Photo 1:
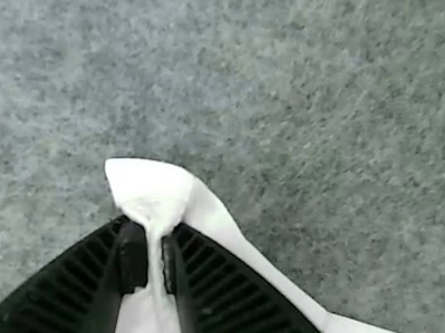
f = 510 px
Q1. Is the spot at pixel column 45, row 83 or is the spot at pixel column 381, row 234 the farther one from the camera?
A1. The spot at pixel column 381, row 234

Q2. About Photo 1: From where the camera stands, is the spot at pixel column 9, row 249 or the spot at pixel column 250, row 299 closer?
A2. The spot at pixel column 250, row 299

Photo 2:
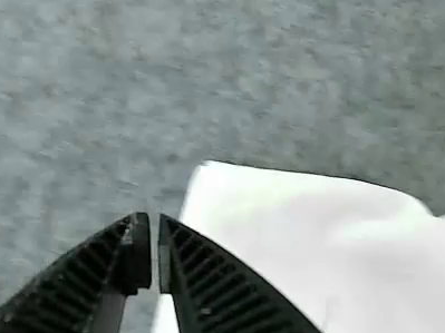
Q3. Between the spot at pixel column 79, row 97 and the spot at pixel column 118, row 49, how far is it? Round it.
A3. 2 centimeters

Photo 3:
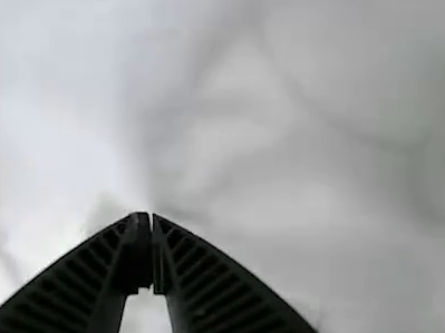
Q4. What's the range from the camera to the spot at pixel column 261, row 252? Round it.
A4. 15 centimeters

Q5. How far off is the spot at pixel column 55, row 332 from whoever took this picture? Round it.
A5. 9 centimeters

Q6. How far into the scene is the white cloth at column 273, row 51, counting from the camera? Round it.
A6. 12 centimeters

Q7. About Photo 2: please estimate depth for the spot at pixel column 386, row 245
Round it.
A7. 20 centimeters

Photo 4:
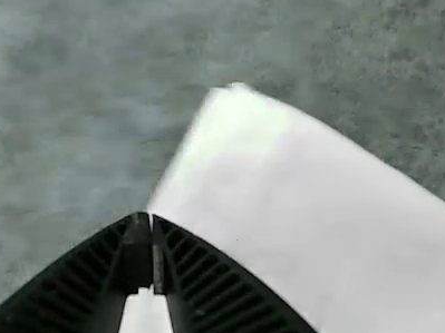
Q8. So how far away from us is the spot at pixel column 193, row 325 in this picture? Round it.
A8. 9 centimeters

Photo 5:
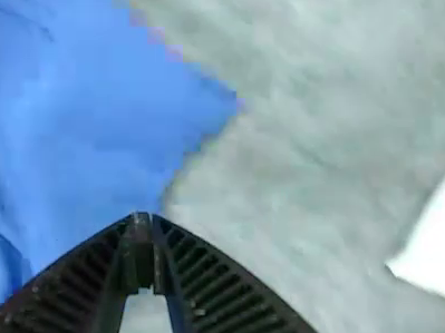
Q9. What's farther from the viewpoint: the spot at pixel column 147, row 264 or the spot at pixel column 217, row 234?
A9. The spot at pixel column 217, row 234

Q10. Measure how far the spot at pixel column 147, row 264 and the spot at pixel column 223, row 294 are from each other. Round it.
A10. 3 centimeters

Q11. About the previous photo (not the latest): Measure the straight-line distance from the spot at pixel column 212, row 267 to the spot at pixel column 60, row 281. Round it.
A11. 3 centimeters

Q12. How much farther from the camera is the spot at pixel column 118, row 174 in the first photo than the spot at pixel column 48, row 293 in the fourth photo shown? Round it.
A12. 2 centimeters

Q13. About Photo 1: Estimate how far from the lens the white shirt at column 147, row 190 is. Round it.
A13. 12 centimeters

